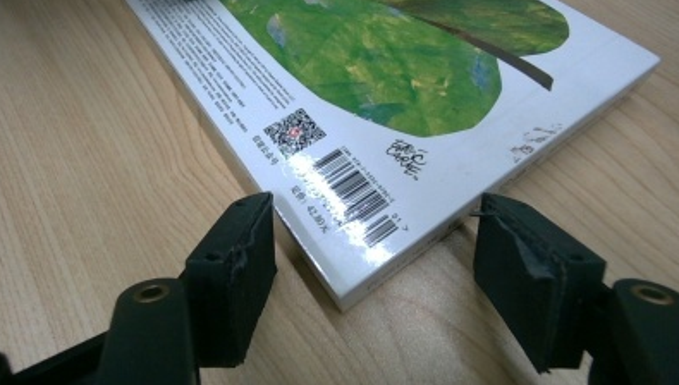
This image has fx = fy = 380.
Of the pair point (267, 172) and the book located at (385, 67), the one farther out is the book located at (385, 67).
The distance from the camera to point (403, 243) comes out to 8.4 centimeters.
From the viewpoint of this photo, point (439, 222) is 8.6 centimeters away.
Comparing how far point (179, 205) and point (286, 384) are from the camera, the farther is point (179, 205).
Point (117, 103) has a depth from the camera of 14.8 centimeters.
From the lens, point (0, 134) is about 14.4 centimeters away.
